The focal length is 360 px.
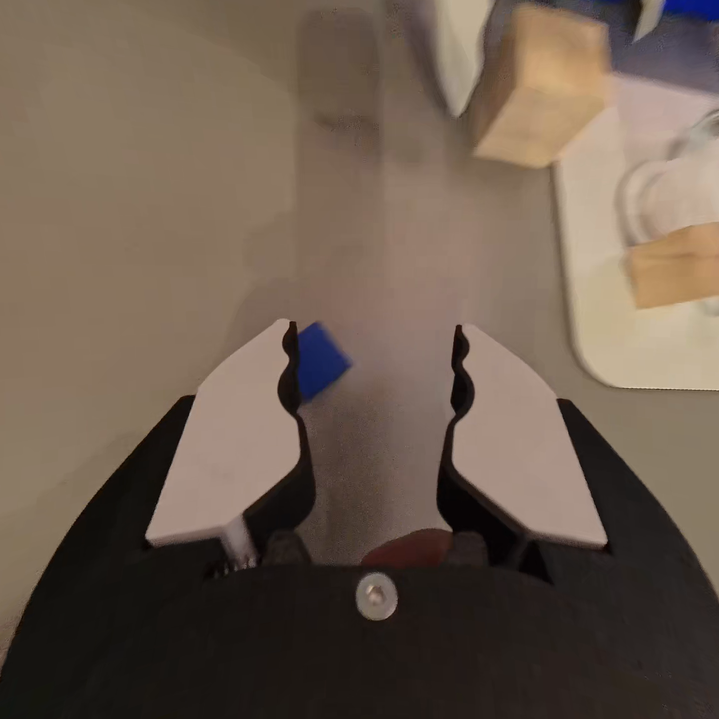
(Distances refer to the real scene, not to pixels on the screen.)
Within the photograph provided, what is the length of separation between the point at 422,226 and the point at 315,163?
2.75 inches

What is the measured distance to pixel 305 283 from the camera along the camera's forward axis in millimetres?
186

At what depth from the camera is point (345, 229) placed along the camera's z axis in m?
0.195

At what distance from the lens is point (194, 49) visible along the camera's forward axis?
0.198 m

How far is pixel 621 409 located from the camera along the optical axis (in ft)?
0.663

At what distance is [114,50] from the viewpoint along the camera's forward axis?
191mm

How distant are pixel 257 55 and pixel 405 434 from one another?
0.757 ft

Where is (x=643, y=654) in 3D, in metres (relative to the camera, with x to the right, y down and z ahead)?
(0.038, 0.039, 0.048)

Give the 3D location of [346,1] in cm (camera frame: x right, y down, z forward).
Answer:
(-0.8, -22.9, 21.9)

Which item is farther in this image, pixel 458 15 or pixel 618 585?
pixel 458 15

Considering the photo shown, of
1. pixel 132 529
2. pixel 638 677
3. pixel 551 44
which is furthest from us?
pixel 551 44

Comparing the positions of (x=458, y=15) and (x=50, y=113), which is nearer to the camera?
(x=458, y=15)

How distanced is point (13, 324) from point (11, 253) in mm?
33

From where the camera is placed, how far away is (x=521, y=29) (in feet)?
0.565

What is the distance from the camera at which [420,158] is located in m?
0.209

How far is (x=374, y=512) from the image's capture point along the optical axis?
17.3cm

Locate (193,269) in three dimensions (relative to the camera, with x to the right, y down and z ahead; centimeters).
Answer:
(-8.1, -4.5, 17.9)

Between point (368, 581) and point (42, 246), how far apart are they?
205mm

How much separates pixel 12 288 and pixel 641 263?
32.4cm

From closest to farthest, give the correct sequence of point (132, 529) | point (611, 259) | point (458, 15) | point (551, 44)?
point (132, 529), point (458, 15), point (551, 44), point (611, 259)

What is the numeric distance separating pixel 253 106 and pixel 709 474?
0.338m

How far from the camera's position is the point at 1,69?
17.9 cm

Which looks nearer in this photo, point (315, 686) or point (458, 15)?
point (315, 686)
